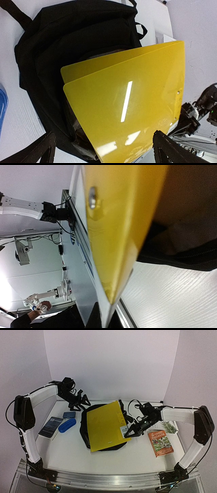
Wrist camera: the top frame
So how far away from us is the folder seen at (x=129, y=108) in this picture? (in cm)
~17.7 cm
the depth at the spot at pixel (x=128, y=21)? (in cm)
~25.6 cm
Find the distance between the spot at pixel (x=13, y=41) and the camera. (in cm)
~17.3 cm
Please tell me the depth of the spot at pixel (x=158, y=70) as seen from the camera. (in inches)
~7.1 in
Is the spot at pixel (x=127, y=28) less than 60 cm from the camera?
yes
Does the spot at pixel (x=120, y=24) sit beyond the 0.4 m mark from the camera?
no
